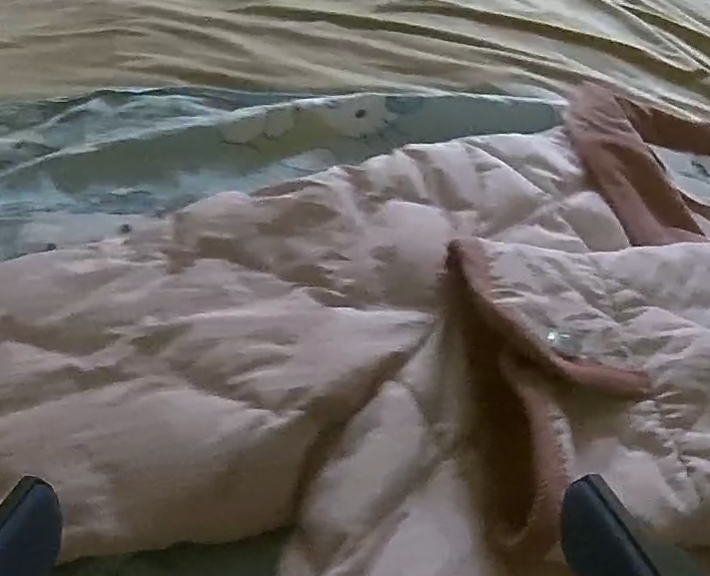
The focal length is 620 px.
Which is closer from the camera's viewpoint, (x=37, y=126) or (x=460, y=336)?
(x=460, y=336)

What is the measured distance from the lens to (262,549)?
0.223 meters

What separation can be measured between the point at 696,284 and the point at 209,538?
246mm

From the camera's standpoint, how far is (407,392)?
0.236m

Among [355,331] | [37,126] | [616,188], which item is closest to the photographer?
[355,331]

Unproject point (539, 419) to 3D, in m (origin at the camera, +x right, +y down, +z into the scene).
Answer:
(0.066, 0.046, 0.207)

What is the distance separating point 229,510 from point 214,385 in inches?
1.91

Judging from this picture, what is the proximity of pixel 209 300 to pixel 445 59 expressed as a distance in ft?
1.116

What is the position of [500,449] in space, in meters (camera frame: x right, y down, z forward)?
(0.056, 0.060, 0.222)

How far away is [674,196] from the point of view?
345mm

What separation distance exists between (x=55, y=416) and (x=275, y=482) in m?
0.091

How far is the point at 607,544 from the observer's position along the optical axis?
0.094m

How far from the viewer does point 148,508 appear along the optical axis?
0.654 ft

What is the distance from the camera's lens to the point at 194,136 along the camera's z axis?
0.395 metres

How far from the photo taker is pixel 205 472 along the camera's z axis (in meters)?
0.207

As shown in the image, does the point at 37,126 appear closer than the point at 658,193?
No

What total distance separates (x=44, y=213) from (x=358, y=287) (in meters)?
0.219

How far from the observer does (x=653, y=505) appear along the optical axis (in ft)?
0.636

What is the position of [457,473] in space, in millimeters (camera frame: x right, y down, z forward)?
(38, 67, 216)

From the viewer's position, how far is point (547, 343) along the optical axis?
231 millimetres

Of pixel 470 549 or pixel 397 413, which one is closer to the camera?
pixel 470 549

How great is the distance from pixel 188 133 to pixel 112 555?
281mm

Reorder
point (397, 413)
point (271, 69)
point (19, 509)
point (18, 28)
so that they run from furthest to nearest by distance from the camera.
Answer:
point (18, 28)
point (271, 69)
point (397, 413)
point (19, 509)
